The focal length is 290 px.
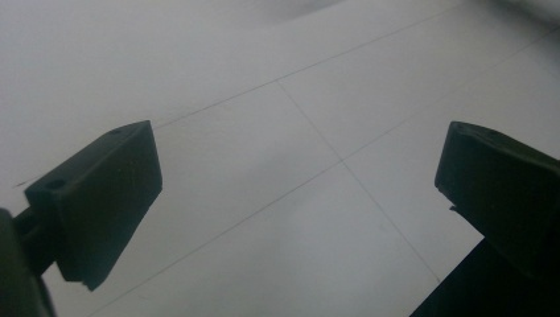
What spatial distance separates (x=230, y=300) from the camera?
164 millimetres

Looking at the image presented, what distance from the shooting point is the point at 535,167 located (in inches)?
2.38

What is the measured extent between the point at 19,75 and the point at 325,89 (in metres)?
0.24

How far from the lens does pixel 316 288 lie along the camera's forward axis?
0.18 m

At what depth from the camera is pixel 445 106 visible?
27.6 centimetres

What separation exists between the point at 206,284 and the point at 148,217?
5.5cm

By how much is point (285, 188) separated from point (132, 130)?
137 mm

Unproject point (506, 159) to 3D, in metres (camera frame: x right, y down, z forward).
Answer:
(0.053, 0.000, 0.066)

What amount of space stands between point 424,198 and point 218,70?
0.20 meters

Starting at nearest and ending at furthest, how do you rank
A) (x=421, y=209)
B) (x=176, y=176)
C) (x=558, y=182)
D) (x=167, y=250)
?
(x=558, y=182)
(x=167, y=250)
(x=176, y=176)
(x=421, y=209)

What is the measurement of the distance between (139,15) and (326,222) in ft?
0.81

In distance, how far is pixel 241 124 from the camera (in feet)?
0.73

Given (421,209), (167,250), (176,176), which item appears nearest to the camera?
(167,250)

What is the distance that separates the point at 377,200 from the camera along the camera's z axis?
214 millimetres

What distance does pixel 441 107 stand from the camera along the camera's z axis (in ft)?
0.90

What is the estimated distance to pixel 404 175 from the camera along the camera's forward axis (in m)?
0.23

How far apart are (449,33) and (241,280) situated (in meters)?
0.35

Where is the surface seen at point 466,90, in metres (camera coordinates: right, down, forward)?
(0.194, -0.070, 0.292)

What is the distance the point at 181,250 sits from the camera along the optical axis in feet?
0.56

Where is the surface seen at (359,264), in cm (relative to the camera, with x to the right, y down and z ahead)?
(5.4, 7.0, 18.8)

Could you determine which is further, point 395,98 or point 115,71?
point 395,98

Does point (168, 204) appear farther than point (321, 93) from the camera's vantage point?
No

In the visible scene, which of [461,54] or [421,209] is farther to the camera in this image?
[461,54]
